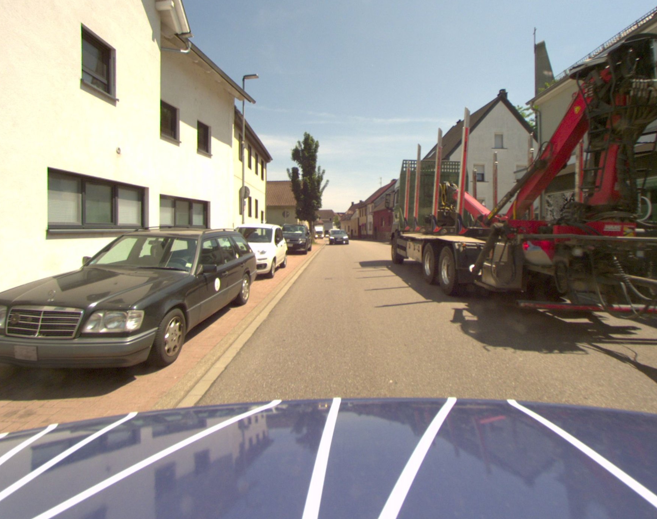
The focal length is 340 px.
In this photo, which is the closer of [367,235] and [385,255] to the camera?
[385,255]

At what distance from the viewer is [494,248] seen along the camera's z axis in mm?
6500

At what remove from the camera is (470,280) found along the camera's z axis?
598 centimetres

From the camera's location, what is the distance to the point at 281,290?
8819 mm

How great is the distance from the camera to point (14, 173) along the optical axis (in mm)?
5240

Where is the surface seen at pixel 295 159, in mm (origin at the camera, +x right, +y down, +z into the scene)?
(-2926, -8877, 29613)

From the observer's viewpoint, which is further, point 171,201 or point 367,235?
point 367,235

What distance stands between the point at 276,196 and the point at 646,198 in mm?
34459

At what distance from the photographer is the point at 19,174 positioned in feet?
17.4

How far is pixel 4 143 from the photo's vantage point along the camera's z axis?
505 cm

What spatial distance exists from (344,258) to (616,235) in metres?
13.3

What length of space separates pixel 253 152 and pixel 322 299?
14.3 meters

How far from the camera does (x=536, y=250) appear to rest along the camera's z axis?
4394 millimetres

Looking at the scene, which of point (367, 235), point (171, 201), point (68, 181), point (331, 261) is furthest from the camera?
point (367, 235)

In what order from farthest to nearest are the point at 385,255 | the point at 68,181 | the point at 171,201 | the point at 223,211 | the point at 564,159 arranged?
the point at 385,255
the point at 223,211
the point at 171,201
the point at 68,181
the point at 564,159

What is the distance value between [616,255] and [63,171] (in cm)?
853

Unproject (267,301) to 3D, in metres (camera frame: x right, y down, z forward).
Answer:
(-1.33, 0.90, 7.59)

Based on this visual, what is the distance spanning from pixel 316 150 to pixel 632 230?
27.1 meters

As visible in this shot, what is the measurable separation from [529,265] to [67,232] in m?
7.98

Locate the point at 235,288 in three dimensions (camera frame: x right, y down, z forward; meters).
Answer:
(-1.61, 0.48, 6.04)

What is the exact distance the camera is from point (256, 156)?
2087cm

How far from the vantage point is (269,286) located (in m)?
9.31

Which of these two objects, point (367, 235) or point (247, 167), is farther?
point (367, 235)
